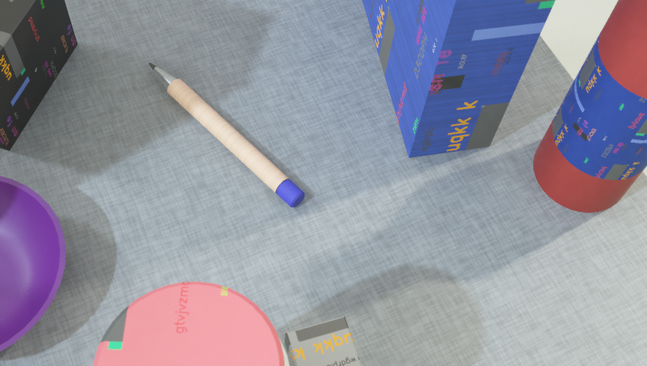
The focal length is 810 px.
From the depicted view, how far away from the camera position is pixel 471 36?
415mm

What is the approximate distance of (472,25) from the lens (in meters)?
0.41

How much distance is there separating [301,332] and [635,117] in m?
0.20

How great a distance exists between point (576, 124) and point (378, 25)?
0.16m

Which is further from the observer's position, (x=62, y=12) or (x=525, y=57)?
(x=62, y=12)

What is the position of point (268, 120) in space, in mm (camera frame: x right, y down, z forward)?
(-35, -40, 519)

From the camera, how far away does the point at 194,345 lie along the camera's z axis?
0.30 meters

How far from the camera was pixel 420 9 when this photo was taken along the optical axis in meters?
0.45

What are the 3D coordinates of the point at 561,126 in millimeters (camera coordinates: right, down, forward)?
(136, -32, 466)

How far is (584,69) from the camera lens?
1.428ft

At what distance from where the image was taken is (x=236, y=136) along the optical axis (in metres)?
0.50

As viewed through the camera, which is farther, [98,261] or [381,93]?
[381,93]

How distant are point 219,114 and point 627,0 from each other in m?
0.25

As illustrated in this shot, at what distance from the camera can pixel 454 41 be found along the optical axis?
0.42 metres

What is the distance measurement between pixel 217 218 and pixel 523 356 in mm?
192

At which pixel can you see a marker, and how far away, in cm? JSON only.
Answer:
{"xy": [231, 139], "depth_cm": 49.6}

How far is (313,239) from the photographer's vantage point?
0.48 metres

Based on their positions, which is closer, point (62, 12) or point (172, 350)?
point (172, 350)
